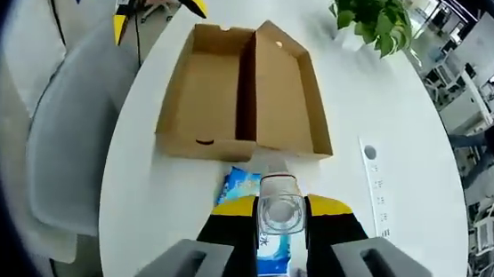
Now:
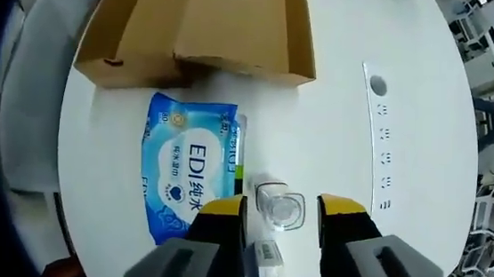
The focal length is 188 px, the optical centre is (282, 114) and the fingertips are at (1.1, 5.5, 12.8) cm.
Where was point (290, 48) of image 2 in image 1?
[312, 133]
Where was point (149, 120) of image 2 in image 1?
[227, 185]
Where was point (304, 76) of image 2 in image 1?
[325, 154]
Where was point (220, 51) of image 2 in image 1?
[278, 140]
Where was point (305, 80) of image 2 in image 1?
[325, 156]
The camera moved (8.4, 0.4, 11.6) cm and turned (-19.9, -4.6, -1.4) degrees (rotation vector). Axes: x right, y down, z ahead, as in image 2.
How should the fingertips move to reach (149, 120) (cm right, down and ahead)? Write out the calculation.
Same point in image 1: (227, 185)
Lens distortion: too large to triangulate
Depth ≈ 17.1 cm
Right of the camera ≈ -14.7 cm
Down from the camera ≈ 0.6 cm
Offset = (right, down, depth) - fingertips = (-14.7, 0.6, 17.1) - (1.1, 5.5, 12.8) = (-15.8, -4.9, 4.3) cm
Between the fingers? no
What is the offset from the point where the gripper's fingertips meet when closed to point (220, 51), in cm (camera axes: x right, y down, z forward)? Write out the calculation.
Same point in image 1: (278, 140)
Lens distortion: too large to triangulate
Depth ≈ 18.2 cm
Right of the camera ≈ -6.5 cm
Down from the camera ≈ -6.7 cm
Offset = (right, down, depth) - fingertips = (-6.5, -6.7, 18.2) - (1.1, 5.5, 12.8) = (-7.6, -12.2, 5.4) cm
Between the fingers? no
